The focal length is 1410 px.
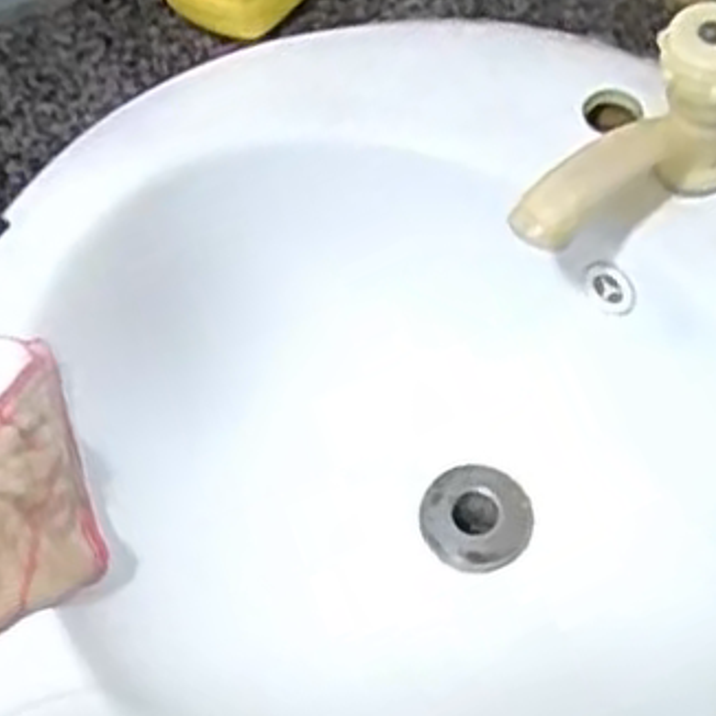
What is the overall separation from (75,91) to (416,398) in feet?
0.80

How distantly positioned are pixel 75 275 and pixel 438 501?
0.22m

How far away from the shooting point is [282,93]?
71.6cm

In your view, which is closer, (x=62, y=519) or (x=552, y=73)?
(x=62, y=519)

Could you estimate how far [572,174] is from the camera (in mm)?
603

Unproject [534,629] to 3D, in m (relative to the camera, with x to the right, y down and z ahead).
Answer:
(0.091, 0.139, 0.750)

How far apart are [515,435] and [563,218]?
0.588 feet

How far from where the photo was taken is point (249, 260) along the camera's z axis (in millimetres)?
700

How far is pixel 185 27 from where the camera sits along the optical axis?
0.75 m

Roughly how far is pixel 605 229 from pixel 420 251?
0.316 feet

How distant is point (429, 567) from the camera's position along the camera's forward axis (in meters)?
0.74

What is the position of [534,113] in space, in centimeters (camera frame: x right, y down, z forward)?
(9.1, -12.6, 71.9)

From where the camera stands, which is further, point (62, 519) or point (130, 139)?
point (130, 139)

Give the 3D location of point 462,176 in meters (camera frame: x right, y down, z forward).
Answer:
(0.053, -0.093, 0.716)

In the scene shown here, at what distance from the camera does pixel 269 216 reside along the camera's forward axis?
0.70 metres

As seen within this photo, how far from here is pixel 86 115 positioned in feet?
2.42

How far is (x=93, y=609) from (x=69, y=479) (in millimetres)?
57

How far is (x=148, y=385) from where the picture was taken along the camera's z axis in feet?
2.27

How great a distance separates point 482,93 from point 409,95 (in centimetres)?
3.8

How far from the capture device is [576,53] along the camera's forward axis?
28.87 inches
